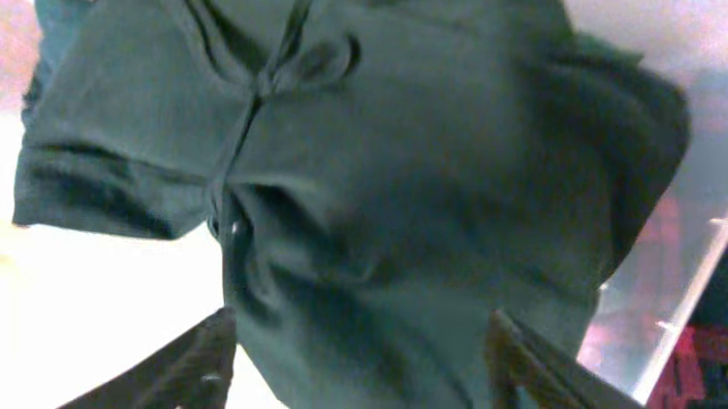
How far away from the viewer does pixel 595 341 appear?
0.178 meters

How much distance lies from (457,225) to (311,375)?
0.285ft

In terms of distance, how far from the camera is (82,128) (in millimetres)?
175

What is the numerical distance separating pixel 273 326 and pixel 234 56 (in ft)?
0.417

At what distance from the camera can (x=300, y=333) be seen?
150 millimetres

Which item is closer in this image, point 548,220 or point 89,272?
point 548,220

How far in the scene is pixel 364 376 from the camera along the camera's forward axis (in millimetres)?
146

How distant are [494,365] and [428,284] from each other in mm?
69

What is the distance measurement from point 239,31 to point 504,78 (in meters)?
0.130

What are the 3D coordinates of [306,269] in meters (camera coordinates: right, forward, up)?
(-0.023, 0.155, -0.028)

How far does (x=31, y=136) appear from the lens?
179 millimetres

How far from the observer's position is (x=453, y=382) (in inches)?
6.14

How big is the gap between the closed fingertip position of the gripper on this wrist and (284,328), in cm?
6.6

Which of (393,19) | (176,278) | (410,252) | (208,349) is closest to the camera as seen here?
(208,349)

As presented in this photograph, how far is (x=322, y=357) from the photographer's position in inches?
5.82

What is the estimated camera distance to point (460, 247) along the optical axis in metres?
0.158

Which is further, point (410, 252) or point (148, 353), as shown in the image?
point (148, 353)

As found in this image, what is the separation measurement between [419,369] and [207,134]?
0.465 ft

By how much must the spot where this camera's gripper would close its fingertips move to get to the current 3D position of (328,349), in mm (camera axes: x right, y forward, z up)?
(-13, 54, -24)

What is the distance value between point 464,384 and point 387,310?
1.79 inches

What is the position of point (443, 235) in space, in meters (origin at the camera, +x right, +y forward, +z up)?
(0.035, 0.158, -0.014)

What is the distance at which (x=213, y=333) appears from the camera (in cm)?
7.9

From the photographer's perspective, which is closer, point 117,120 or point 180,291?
point 117,120

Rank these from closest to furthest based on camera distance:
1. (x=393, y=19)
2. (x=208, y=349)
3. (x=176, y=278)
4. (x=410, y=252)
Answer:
(x=208, y=349), (x=410, y=252), (x=393, y=19), (x=176, y=278)

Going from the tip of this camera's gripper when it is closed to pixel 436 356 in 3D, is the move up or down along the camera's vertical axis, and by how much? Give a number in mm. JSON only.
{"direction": "down", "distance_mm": 31}

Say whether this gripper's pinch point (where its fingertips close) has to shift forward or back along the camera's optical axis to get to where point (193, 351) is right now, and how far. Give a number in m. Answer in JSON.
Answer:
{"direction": "back", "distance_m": 0.024}

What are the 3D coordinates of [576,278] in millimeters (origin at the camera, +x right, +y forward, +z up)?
(95, 161, -33)
